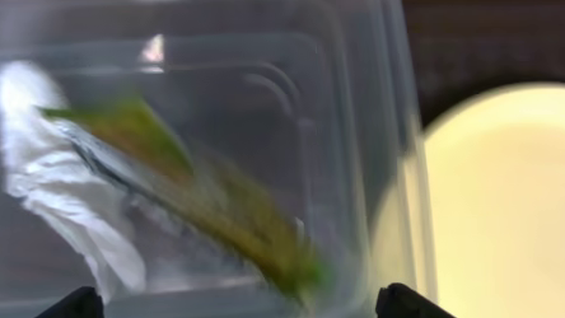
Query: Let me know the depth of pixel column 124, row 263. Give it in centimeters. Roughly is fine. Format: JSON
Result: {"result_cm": 16}
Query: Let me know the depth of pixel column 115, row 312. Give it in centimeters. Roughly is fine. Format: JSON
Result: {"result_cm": 19}
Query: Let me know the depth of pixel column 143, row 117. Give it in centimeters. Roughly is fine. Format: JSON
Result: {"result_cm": 18}
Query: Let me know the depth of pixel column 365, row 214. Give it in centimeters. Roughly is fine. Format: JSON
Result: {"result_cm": 21}
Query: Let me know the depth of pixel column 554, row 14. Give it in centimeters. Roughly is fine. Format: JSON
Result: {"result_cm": 24}
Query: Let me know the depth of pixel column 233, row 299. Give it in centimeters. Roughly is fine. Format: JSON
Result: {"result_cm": 20}
